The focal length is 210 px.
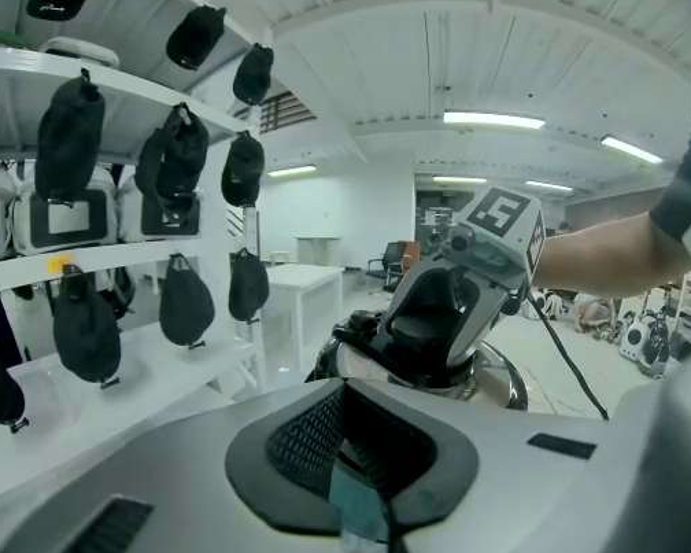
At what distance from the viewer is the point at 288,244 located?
466.8 centimetres

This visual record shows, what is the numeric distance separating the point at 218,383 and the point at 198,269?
2.177 feet

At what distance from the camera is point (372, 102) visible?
7.610 feet

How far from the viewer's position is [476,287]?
18.9cm

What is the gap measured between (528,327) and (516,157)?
327.6 cm

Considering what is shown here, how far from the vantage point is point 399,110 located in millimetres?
2453

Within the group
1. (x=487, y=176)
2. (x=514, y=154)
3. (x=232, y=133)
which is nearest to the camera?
(x=232, y=133)

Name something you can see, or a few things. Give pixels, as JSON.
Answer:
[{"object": "cooker lid", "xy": [503, 386]}]

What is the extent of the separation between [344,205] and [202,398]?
4.077 m

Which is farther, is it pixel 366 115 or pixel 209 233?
pixel 366 115

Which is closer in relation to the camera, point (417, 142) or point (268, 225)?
point (417, 142)

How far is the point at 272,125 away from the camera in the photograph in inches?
135.42

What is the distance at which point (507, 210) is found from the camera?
0.174m

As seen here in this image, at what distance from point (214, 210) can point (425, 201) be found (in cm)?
503.7

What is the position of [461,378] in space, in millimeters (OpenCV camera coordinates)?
(112, 98, 175)

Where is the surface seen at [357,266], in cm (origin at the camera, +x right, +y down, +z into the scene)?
(24.5, -20.1, 434.7)

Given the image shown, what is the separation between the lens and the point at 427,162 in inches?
164.32

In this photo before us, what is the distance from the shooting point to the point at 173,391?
465 mm
